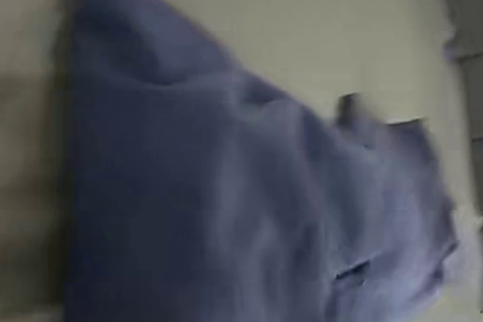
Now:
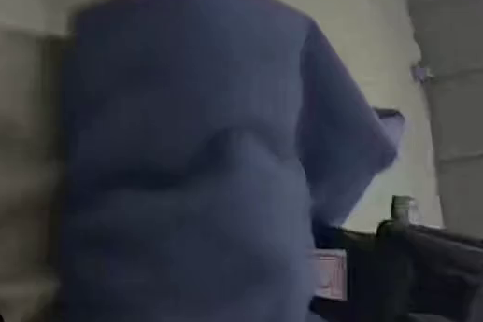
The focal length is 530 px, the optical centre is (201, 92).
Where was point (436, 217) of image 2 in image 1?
[469, 195]
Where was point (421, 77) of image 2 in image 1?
[455, 56]
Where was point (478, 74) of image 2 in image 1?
out of view
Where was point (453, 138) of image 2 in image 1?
out of view
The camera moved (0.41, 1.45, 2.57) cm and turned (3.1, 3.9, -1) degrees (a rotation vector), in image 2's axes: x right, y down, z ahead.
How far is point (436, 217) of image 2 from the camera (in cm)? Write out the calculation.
In image 1: (469, 195)
Lens distortion: too large to triangulate
Estimated depth ≈ 82.9 cm
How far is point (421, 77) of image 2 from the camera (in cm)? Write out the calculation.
In image 1: (455, 56)
Lens distortion: too large to triangulate
Estimated depth ≈ 91.3 cm
